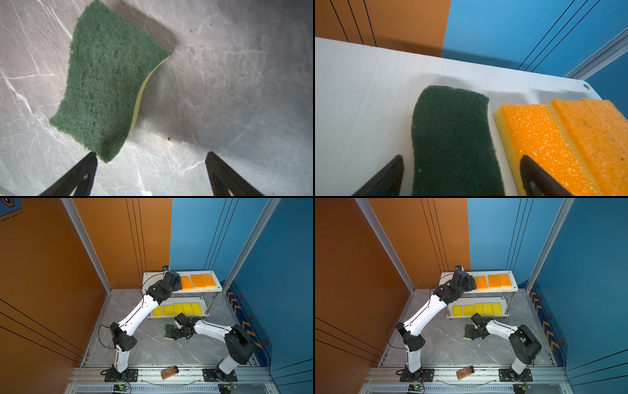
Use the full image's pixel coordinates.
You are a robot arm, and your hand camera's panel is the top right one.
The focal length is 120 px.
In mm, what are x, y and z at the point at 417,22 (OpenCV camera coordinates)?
(-152, -196, 327)

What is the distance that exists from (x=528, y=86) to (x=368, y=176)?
22.5 cm

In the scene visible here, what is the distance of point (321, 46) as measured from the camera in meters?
0.12

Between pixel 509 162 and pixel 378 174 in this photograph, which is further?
pixel 509 162

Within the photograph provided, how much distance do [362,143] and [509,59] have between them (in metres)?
0.49

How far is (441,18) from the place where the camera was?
327 millimetres

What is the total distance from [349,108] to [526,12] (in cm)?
43.4

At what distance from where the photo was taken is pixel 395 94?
0.414 ft

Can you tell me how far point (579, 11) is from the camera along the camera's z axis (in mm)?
374

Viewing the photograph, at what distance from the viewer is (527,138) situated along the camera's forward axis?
0.427ft

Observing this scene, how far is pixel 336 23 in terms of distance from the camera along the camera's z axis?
29.4cm

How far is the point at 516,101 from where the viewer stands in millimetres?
185

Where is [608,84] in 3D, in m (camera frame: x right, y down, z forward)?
(0.519, -0.049, 0.512)

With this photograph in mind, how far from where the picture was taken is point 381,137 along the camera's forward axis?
10.3 centimetres

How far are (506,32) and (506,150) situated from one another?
362 mm

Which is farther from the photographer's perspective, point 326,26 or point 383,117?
point 326,26

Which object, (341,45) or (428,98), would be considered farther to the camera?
(341,45)
